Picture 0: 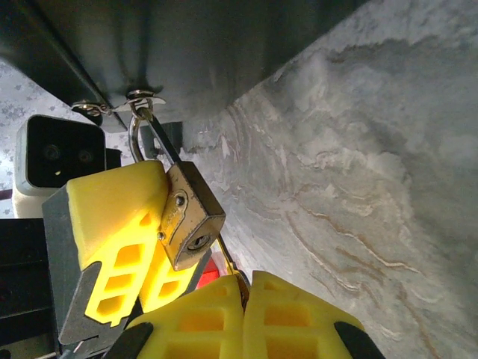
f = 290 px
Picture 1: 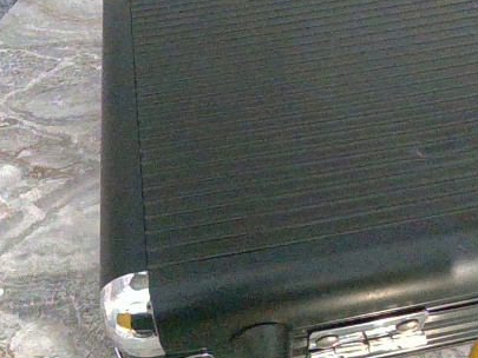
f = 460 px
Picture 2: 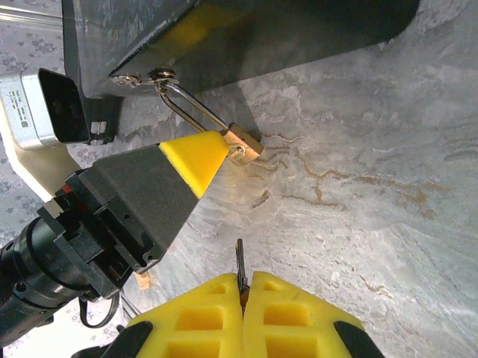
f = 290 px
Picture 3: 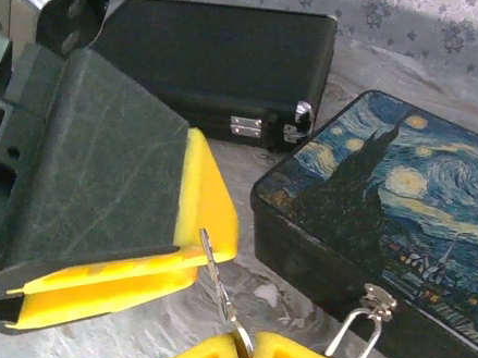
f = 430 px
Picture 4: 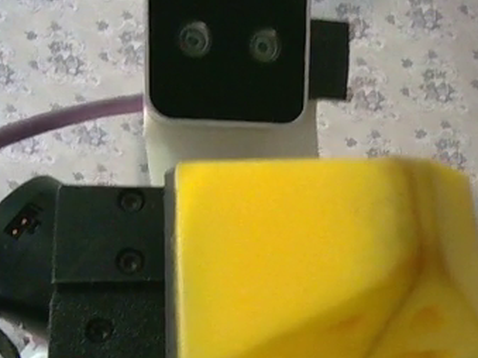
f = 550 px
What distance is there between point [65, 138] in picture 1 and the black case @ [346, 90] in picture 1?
~15.5 centimetres
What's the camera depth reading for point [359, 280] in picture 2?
~14.1 centimetres
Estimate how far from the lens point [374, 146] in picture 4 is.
~68.4 centimetres
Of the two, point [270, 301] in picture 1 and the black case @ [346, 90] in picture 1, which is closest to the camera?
Point [270, 301] in picture 1
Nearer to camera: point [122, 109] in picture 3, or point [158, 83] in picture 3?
Point [122, 109] in picture 3
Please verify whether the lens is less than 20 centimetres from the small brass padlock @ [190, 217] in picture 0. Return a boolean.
True
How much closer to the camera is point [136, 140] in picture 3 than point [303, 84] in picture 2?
5.1 centimetres
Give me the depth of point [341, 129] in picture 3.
~36.7 centimetres
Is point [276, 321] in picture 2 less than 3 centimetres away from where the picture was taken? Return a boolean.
False
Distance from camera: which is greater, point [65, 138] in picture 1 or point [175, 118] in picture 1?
Point [65, 138] in picture 1
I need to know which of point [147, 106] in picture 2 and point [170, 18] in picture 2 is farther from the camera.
Point [147, 106] in picture 2
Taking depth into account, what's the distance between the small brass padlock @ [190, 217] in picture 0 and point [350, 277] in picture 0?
~5.7 centimetres
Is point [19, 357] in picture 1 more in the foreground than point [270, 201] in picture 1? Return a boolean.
False
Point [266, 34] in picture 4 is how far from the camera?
~15.2 centimetres
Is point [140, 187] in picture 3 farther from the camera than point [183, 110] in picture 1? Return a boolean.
False
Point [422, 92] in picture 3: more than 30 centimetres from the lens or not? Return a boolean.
True
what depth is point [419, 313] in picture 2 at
~11.9 centimetres
